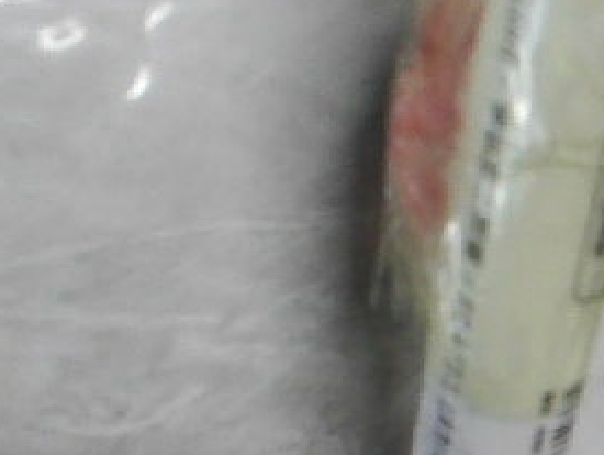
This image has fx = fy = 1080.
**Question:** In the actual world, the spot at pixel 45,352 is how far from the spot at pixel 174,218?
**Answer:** 1.7 cm

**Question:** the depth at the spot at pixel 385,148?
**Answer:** 11.5 cm

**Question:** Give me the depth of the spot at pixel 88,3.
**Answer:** 10.1 cm

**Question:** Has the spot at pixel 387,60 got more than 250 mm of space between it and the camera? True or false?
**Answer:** false

